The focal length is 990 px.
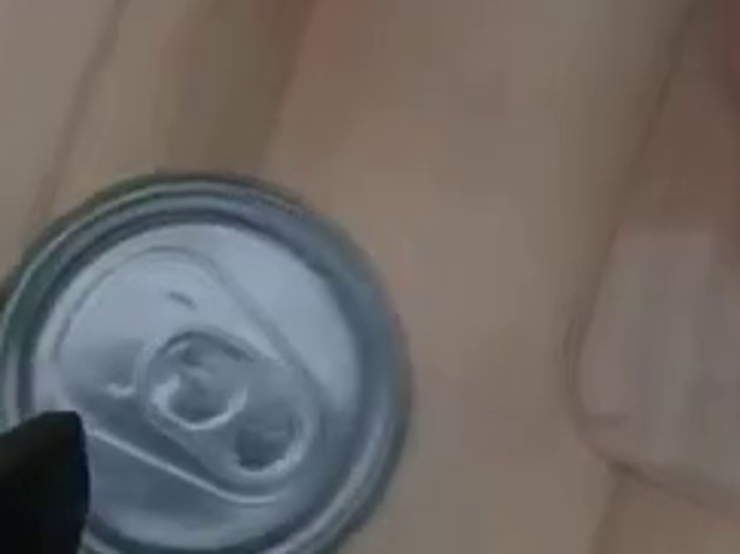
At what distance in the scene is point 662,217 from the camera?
28.0cm

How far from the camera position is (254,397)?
133 millimetres

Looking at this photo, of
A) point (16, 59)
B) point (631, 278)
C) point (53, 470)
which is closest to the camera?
point (53, 470)

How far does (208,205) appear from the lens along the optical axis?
0.447 feet

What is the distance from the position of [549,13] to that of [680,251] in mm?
76

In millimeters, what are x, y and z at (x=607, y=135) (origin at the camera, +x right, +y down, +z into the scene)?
(66, -40, 281)

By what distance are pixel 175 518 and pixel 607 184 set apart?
0.606 ft

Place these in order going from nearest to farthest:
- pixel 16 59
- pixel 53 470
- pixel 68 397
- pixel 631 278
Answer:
pixel 53 470 < pixel 68 397 < pixel 16 59 < pixel 631 278

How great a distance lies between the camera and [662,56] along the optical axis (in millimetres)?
287

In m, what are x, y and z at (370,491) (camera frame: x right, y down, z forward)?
(0.000, 0.030, 0.138)

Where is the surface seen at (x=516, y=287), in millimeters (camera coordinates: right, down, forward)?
(39, 3, 270)

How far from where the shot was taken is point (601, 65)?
0.283 meters

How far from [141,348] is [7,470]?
0.148 ft

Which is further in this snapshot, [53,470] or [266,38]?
[266,38]

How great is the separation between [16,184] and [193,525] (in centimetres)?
14.8

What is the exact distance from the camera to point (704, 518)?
272 mm

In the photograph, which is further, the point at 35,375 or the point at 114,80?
the point at 114,80

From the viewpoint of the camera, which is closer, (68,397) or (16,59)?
(68,397)

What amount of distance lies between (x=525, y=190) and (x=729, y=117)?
0.216 ft

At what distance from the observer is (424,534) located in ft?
0.844

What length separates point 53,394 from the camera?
12.7 cm

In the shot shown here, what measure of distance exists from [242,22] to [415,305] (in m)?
0.089

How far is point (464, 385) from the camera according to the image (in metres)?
0.264
